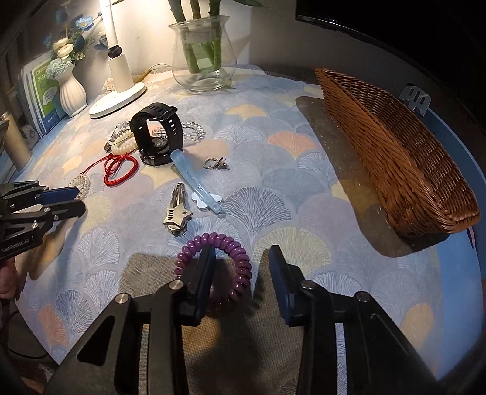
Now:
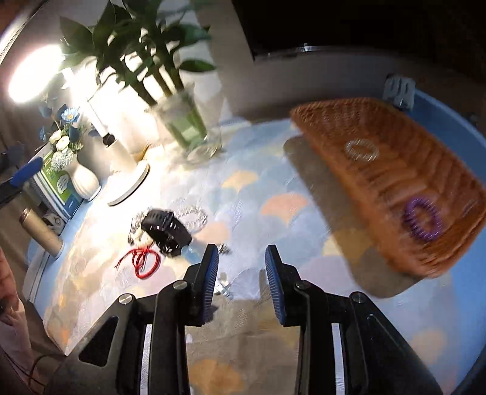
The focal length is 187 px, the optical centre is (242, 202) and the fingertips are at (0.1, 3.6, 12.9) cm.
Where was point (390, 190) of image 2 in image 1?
[397, 164]
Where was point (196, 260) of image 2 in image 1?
[187, 168]
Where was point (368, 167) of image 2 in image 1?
[378, 140]
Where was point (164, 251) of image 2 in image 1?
[146, 157]
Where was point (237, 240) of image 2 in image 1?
[238, 158]
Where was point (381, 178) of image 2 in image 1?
[390, 153]
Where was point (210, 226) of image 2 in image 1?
[207, 142]
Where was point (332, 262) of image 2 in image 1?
[339, 205]
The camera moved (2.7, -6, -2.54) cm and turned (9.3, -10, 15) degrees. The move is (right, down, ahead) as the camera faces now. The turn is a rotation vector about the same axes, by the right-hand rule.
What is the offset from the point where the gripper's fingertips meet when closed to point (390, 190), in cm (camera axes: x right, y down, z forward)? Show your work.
Same point in image 1: (397, 164)
Lens distortion: too large to triangulate
Depth ≈ 16.8 cm
Right of the camera ≈ 17.3 cm
Down from the camera ≈ -1.3 cm
From the fingertips = (right, down, depth) - fingertips = (17.3, -1.3, 16.8) - (0.1, 3.6, 12.9) = (17.2, -4.9, 3.9) cm
Between the fingers? no
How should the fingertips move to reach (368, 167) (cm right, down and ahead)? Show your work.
Same point in image 1: (378, 140)
Lens distortion: too large to triangulate
Depth ≈ 20.1 cm
Right of the camera ≈ 16.6 cm
Down from the camera ≈ -4.5 cm
From the fingertips = (right, down, depth) - fingertips = (16.6, -4.5, 20.1) - (0.1, 3.6, 12.9) = (16.5, -8.1, 7.2) cm
Between the fingers? no
